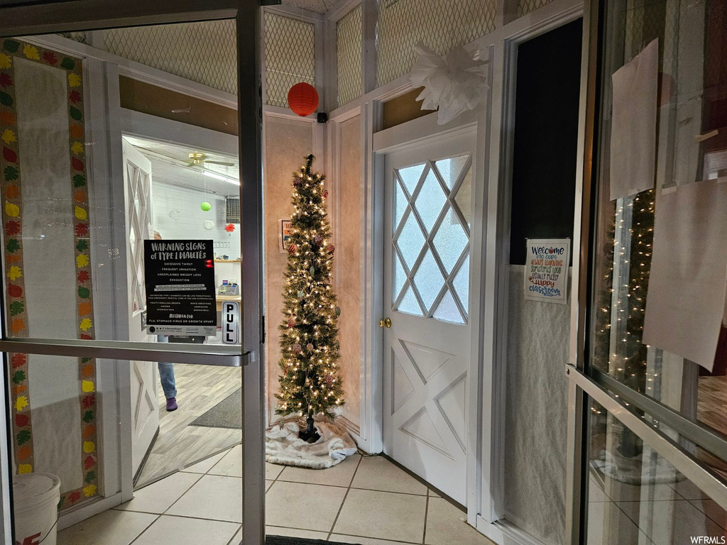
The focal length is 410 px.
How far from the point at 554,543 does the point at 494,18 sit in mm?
2496

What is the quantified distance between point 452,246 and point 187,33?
165 cm

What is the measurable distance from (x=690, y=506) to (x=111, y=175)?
181 centimetres

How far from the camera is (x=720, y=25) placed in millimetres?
714

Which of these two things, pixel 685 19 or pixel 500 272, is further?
pixel 500 272

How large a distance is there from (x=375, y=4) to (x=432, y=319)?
7.21ft

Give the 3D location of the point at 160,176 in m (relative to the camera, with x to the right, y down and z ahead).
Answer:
(-0.71, -0.34, 1.45)

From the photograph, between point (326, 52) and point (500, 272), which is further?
point (326, 52)

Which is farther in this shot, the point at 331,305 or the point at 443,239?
the point at 331,305

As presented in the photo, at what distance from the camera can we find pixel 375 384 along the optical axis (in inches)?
117

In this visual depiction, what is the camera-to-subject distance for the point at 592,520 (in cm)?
116

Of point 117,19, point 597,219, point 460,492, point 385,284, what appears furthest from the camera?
point 385,284

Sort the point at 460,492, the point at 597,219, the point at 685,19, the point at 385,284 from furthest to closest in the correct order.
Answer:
the point at 385,284
the point at 460,492
the point at 597,219
the point at 685,19

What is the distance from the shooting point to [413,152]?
266cm

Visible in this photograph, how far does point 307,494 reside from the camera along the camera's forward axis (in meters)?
2.48

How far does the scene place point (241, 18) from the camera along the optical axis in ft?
4.30

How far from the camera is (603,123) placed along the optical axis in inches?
45.1

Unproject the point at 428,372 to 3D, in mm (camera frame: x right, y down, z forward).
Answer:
(410, 630, 2611)

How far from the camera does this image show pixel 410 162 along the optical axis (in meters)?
2.70

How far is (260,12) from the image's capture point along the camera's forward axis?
1.35 metres

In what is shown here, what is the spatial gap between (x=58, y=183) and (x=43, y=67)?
0.41m

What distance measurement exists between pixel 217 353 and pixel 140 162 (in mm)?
724

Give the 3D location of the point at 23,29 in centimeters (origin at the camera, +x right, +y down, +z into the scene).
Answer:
(-119, -85, 144)
